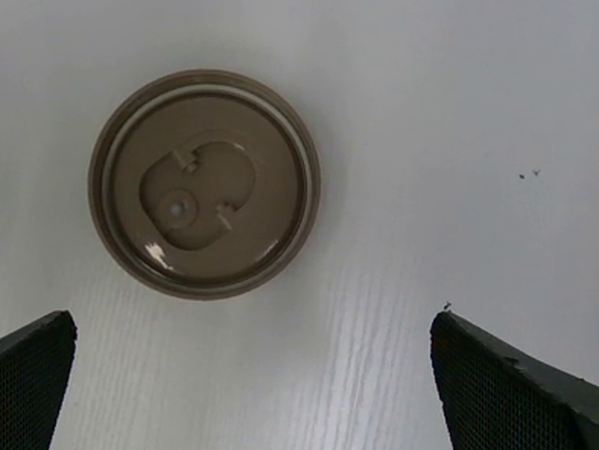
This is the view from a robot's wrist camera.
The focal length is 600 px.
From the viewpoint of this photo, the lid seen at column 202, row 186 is 311 millimeters away.
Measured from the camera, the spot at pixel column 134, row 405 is 302 millimeters away.
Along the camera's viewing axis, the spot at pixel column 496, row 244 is 322 millimeters out.
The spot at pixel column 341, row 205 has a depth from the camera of 319 millimeters.
